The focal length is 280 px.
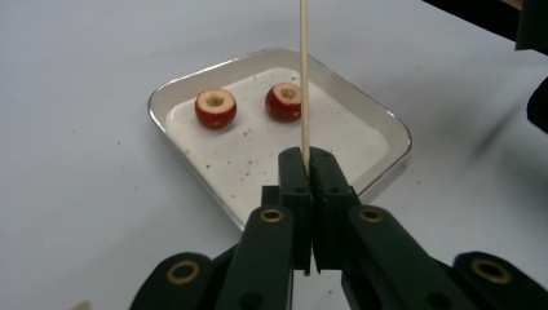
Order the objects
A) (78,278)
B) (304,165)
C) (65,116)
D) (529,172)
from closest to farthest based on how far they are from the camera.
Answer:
(304,165), (78,278), (65,116), (529,172)

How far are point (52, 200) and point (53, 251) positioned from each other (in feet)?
0.103

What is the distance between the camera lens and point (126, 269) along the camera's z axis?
0.140 meters

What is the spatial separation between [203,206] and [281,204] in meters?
0.101

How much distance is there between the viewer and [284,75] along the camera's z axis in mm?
259

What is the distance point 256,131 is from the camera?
20.9 cm

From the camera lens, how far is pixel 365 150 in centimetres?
21.2

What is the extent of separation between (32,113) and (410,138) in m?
0.269

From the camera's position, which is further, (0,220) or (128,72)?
(128,72)

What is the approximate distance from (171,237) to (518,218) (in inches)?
9.05

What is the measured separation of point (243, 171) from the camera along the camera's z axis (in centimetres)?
18.4

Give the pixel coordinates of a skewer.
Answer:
(304, 78)

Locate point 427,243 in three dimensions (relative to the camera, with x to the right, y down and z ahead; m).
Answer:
(0.094, 0.055, 0.172)

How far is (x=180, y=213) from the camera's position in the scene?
162 mm

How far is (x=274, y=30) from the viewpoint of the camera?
319 millimetres

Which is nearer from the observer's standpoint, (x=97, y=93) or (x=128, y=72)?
(x=97, y=93)

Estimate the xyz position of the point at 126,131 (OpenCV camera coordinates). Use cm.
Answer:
(-10.4, -1.7, 19.6)

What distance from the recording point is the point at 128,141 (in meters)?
0.190
